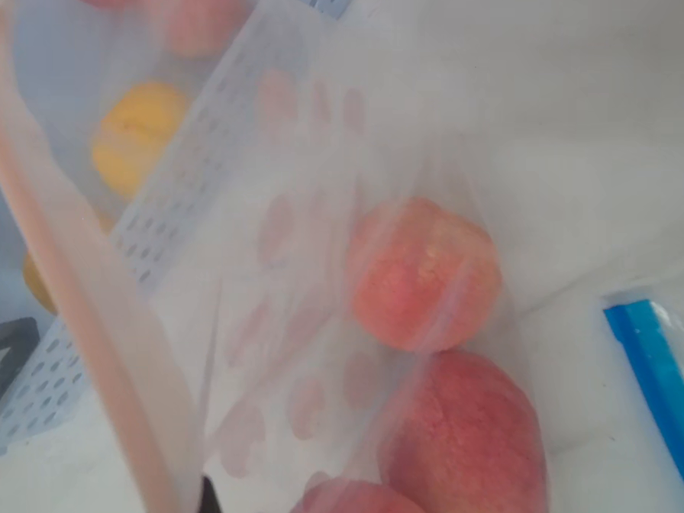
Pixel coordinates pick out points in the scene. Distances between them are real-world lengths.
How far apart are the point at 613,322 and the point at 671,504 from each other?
65 mm

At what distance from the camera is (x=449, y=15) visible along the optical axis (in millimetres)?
282

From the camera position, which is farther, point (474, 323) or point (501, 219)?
point (501, 219)

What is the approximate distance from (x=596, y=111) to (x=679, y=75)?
0.099 feet

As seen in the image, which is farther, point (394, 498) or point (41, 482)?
point (41, 482)

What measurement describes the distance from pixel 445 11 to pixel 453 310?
14.4 centimetres

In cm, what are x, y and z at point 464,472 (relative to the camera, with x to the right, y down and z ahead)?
(3.9, 7.1, 21.0)

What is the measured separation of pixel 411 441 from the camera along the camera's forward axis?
222mm

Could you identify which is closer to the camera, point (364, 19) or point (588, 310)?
point (588, 310)

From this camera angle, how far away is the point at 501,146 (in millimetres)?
272

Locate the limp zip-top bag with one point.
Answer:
(296, 137)

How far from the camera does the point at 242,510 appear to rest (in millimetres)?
261

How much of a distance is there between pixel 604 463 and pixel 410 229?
0.114 metres

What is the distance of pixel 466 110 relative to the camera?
276 mm

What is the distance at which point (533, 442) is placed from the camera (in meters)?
0.219

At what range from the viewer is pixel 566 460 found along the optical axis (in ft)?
0.846

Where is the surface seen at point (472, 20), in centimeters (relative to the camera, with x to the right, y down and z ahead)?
(6.1, -11.0, 28.0)

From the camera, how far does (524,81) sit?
27.3cm
